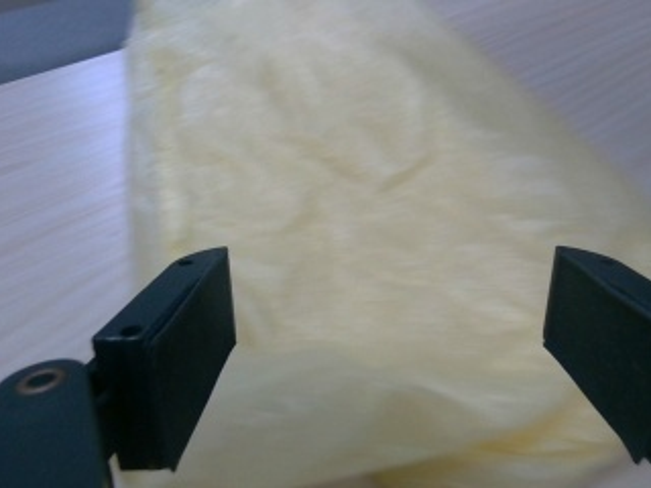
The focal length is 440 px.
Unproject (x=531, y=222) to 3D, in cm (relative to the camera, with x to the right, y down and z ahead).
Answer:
(11.0, -1.1, 22.7)

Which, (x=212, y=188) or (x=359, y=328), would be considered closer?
(x=359, y=328)

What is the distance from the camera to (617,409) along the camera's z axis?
7.4 centimetres

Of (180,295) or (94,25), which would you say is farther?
(94,25)

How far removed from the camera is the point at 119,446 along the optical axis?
7.1 centimetres

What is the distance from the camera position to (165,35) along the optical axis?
0.39 meters

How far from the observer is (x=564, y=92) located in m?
0.30

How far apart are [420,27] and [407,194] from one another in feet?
0.69

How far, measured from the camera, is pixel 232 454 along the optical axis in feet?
0.54

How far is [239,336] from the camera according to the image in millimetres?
195

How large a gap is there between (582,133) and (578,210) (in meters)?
0.07

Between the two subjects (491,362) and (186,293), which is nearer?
(186,293)

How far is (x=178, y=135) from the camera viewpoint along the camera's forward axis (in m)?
0.29

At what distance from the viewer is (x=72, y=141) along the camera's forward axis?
29.5 centimetres

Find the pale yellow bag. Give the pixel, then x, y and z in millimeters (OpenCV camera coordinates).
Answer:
(385, 253), at (30, 5, 220)

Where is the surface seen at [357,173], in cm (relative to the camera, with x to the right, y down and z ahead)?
(1.9, -4.1, 25.8)

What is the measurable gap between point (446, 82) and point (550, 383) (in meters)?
0.23
